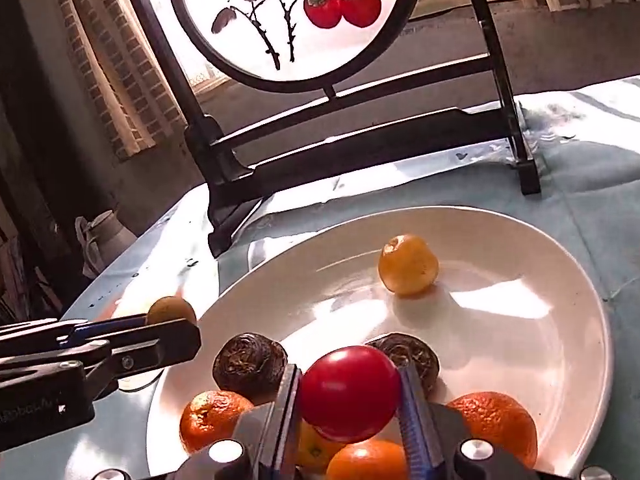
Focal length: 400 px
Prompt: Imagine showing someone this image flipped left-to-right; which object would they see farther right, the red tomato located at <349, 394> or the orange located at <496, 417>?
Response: The red tomato

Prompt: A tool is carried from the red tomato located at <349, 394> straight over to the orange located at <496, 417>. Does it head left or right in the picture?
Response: Right

